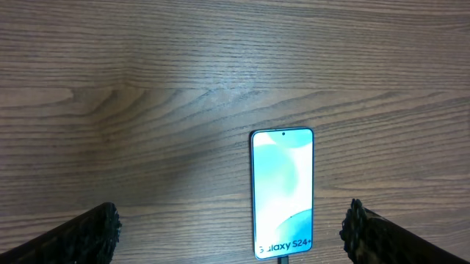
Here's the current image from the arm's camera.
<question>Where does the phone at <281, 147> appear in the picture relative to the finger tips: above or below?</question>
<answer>above</answer>
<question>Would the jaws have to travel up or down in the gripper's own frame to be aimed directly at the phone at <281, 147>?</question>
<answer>down</answer>
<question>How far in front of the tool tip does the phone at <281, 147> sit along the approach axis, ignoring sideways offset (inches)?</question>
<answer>6.5 in</answer>
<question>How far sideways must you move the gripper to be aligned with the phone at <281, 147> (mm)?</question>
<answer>52 mm right</answer>
